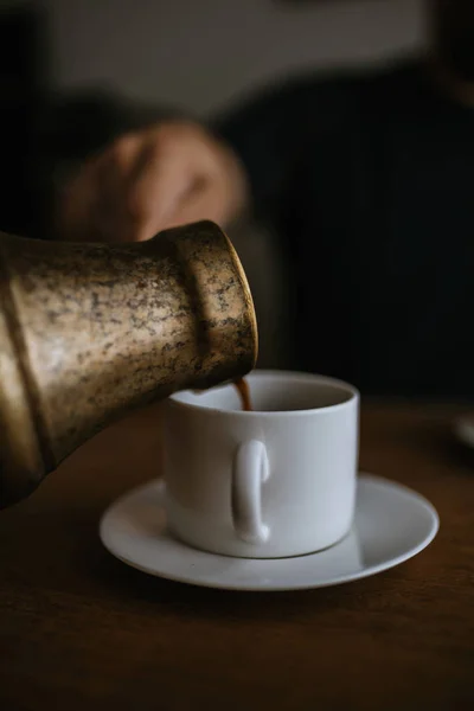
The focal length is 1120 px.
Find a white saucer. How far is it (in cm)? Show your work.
Position in the image: (337, 564)
Endpoints: (107, 548), (434, 536)
Apparent span = √((434 − 107)² + (548 − 536)²) = 327 px
Physical span ≈ 13.7 cm
Depth = focal length × physical span / apparent span = 1120 × 13.7 / 327 = 46.9 cm
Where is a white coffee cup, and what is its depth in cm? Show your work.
Position in the image: (263, 466)
Endpoints: (168, 499), (356, 433)
Apparent span = √((356 − 168)² + (499 − 433)²) = 199 px
Physical span ≈ 8.2 cm
Depth = focal length × physical span / apparent span = 1120 × 8.2 / 199 = 46.2 cm
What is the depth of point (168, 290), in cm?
42.2
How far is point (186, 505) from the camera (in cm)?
47.1
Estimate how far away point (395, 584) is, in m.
0.450
